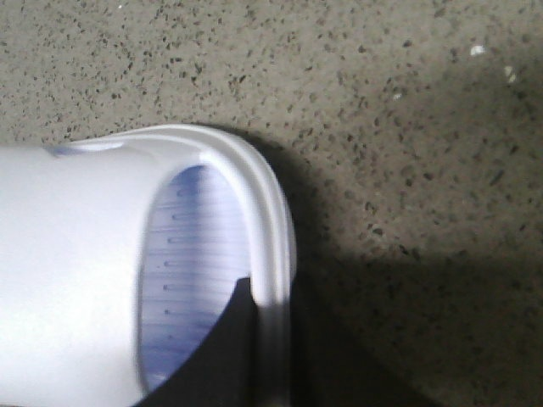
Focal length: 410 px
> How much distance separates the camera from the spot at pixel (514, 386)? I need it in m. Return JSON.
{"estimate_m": 0.108}
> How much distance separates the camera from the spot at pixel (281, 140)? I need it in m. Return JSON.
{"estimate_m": 0.147}
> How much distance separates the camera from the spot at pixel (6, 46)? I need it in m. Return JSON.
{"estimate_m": 0.233}
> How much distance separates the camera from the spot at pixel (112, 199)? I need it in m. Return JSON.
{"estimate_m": 0.136}
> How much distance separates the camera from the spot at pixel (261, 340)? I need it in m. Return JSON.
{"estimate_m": 0.082}
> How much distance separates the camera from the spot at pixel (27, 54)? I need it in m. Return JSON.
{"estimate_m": 0.222}
